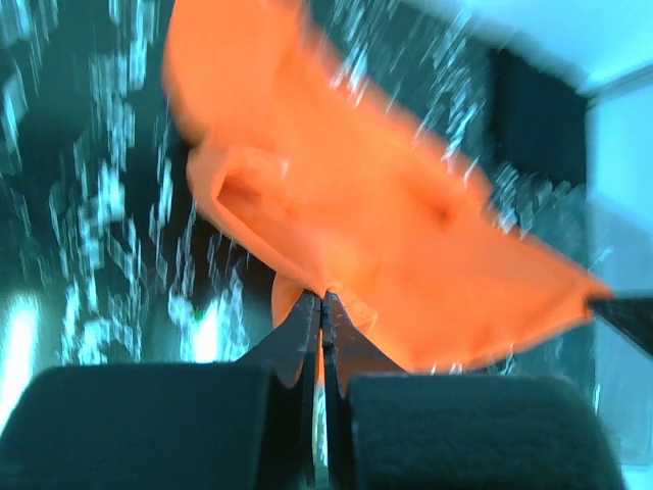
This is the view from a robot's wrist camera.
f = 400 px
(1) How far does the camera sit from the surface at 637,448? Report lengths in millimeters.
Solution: Roughly 730 mm from the viewpoint.
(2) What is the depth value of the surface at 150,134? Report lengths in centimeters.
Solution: It's 42 cm away.
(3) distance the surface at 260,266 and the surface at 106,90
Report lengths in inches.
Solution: ~10 in
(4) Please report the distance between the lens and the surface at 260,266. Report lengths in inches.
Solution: Roughly 18 in from the viewpoint.
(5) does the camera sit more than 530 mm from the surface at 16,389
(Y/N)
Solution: N
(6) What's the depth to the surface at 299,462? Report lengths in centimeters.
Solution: 6 cm.
